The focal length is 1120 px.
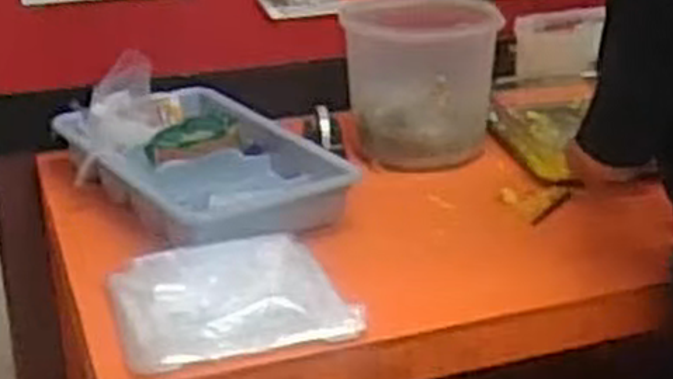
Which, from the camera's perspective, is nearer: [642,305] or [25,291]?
[642,305]

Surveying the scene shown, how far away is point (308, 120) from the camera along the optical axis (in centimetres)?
194.2

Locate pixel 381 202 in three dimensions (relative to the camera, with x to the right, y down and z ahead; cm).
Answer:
(7.0, 2.1, 173.9)

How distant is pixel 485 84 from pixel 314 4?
39.7 centimetres

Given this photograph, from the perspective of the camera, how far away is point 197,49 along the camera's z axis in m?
2.080

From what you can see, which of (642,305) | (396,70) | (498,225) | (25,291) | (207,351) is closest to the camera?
(207,351)

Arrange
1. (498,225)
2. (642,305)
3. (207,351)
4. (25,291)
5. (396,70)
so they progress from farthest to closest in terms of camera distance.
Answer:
(25,291)
(396,70)
(498,225)
(642,305)
(207,351)

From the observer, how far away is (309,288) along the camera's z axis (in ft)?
4.564

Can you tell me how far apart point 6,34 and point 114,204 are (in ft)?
1.307

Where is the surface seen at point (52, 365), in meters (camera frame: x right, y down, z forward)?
(-0.559, 0.347, 2.229)

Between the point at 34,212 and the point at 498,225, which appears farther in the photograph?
the point at 34,212

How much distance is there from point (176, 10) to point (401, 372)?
36.68 inches

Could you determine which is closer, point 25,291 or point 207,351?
point 207,351

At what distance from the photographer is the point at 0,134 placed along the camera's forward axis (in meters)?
2.044

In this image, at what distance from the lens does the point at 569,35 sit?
2.348 metres

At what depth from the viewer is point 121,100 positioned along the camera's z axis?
74.47 inches

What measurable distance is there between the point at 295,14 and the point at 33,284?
720mm

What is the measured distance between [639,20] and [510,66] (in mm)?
1051

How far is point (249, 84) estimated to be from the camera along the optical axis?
2.129 meters

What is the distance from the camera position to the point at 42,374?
222.6cm

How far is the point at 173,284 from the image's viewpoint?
56.39 inches

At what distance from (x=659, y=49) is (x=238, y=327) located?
0.601 meters

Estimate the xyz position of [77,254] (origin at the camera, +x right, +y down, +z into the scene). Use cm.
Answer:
(-36.3, 9.1, 158.3)
